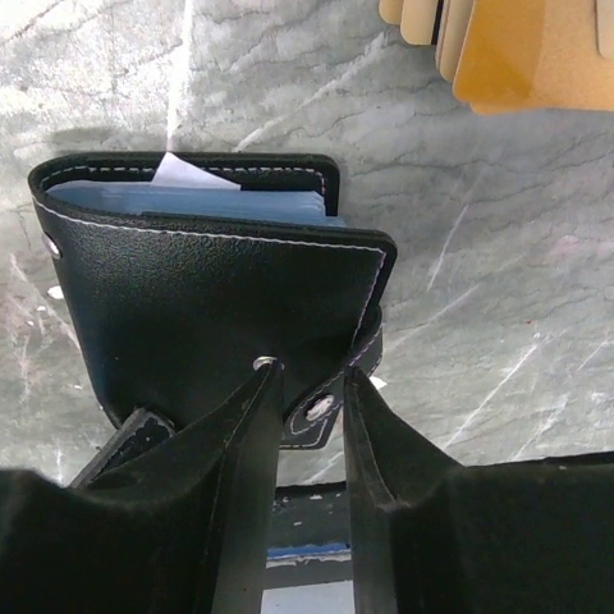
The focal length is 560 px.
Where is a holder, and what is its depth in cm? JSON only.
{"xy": [201, 294], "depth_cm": 13.8}
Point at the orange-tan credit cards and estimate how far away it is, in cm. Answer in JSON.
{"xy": [590, 45], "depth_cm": 10.6}
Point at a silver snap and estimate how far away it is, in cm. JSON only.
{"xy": [317, 409], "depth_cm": 17.9}
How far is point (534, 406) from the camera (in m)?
0.220
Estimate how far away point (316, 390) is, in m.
0.169
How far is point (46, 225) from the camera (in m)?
0.123
